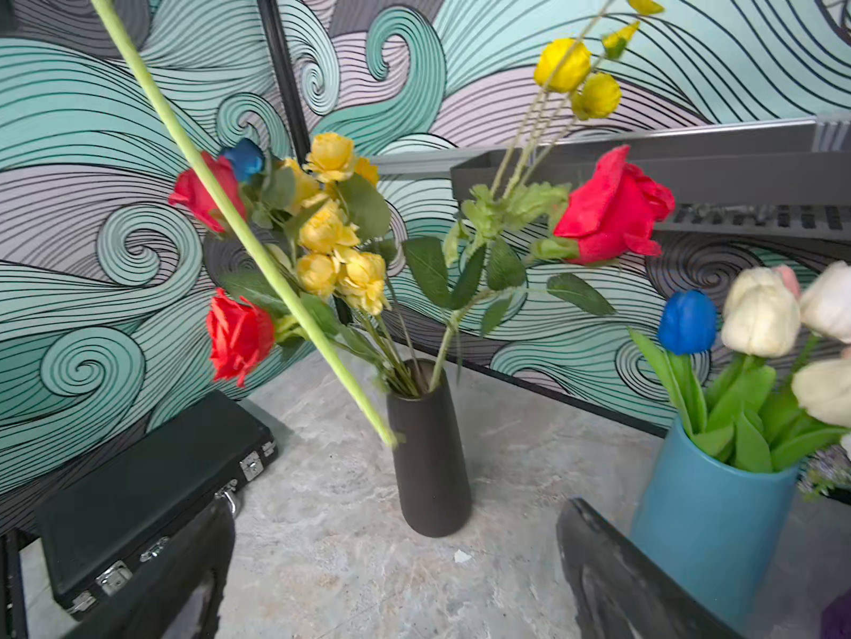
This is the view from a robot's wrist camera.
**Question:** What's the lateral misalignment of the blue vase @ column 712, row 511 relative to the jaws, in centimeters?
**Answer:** Right 24.7 centimeters

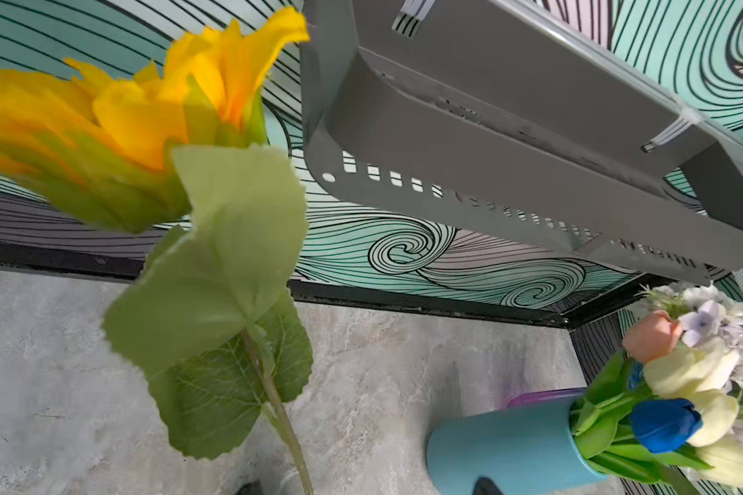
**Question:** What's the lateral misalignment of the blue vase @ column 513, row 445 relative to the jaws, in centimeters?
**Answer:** Right 15.2 centimeters

